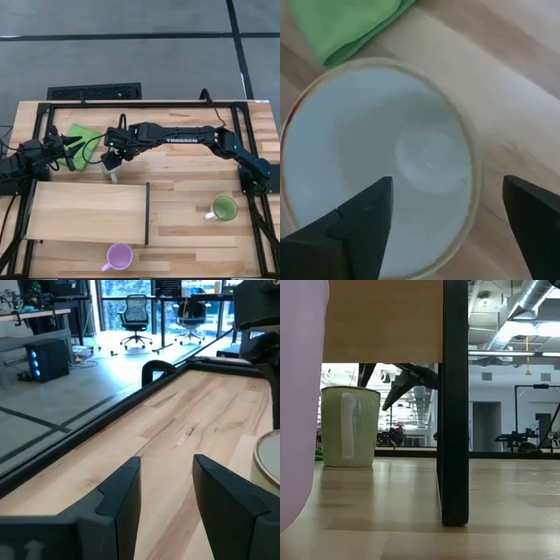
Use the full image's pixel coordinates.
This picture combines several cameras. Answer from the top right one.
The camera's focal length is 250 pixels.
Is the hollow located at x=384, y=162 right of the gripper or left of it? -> left
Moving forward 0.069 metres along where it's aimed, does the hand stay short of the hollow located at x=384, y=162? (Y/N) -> Y.
